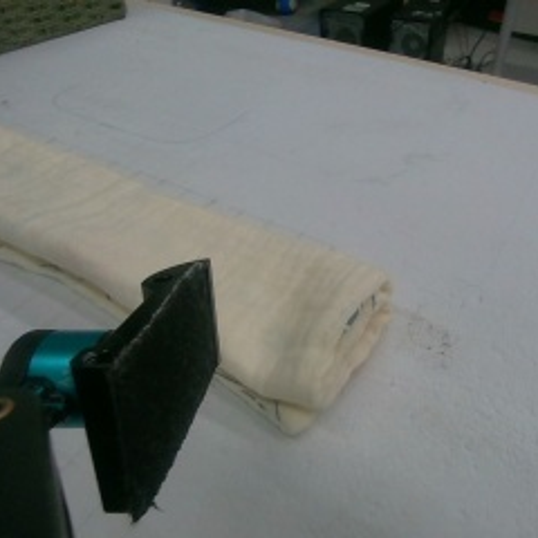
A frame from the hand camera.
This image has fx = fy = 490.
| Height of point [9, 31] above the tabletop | 1.5 cm |
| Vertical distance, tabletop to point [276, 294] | 1.8 cm |
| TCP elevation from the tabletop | 8.0 cm |
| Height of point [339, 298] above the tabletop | 2.9 cm |
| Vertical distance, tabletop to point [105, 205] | 2.0 cm |
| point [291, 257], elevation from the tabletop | 2.1 cm |
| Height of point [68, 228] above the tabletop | 2.5 cm |
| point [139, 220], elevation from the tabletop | 2.1 cm |
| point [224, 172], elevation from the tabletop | 0.0 cm |
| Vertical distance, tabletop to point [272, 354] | 1.8 cm |
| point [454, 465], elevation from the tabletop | 0.0 cm |
